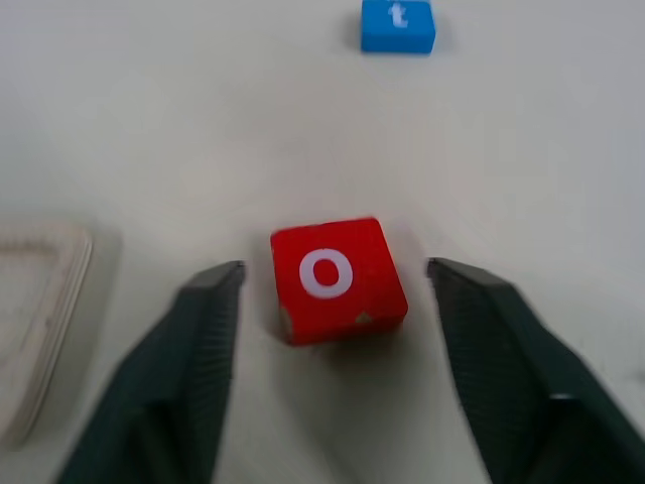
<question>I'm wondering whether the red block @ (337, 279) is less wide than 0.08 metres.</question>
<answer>yes</answer>
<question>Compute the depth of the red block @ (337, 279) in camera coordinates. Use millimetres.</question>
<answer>Approximately 104 millimetres.</answer>
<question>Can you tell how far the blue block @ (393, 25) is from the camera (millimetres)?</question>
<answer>Depth: 165 millimetres.</answer>
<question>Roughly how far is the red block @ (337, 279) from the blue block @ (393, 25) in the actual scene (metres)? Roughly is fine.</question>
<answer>Straight line: 0.12 metres.</answer>
